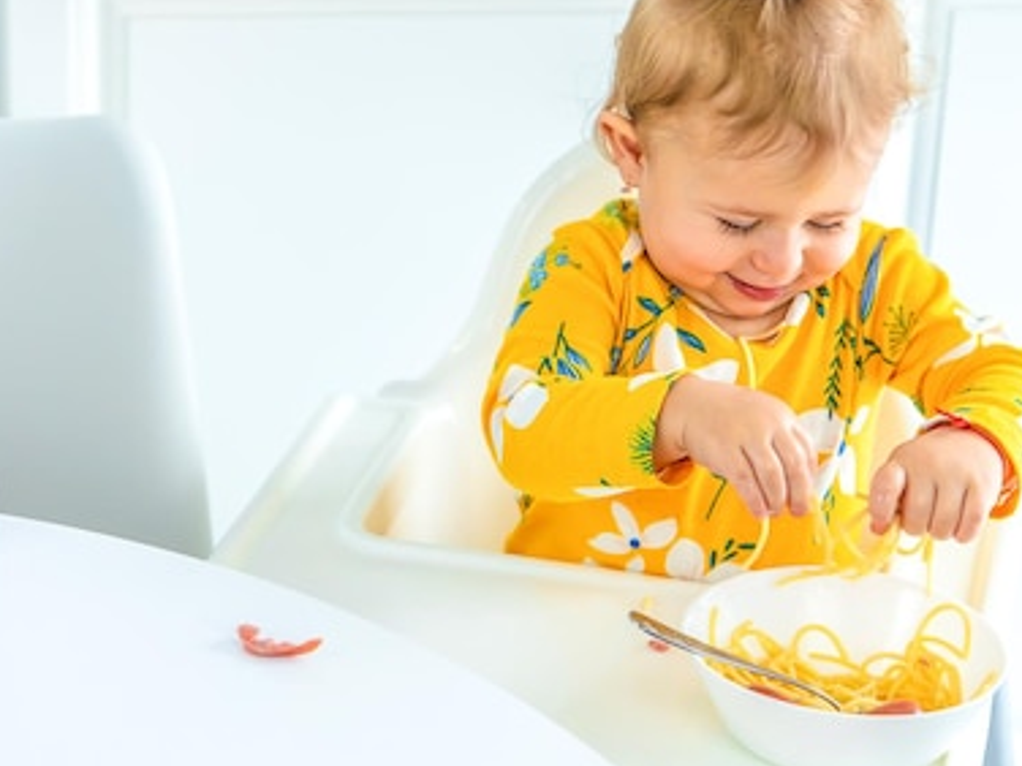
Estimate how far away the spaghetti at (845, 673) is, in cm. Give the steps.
Opposite edges: (707, 666), (975, 642)
True size parallel to the image plane ≈ 14.7 cm
Size in pixels = √((975 - 707)² + (666 - 642)²) = 269 px
Focal length ≈ 2360 px
Distance from the camera = focal length · true size / size in pixels = 2360 · 14.7 / 269 = 129.0 cm
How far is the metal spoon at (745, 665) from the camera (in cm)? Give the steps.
Opposite edges: (628, 617), (842, 708)
True size parallel to the image plane ≈ 12.1 cm
Size in pixels = √((842 - 628)² + (708 - 617)²) = 233 px
Distance from the camera = focal length · true size / size in pixels = 2360 · 12.1 / 233 = 122.6 cm
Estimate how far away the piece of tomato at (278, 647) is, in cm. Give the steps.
Opposite edges: (235, 630), (321, 647)
True size parallel to the image plane ≈ 4.0 cm
Size in pixels = √((321 - 235)² + (647 - 630)²) = 88 px
Distance from the camera = focal length · true size / size in pixels = 2360 · 4.0 / 88 = 107.3 cm
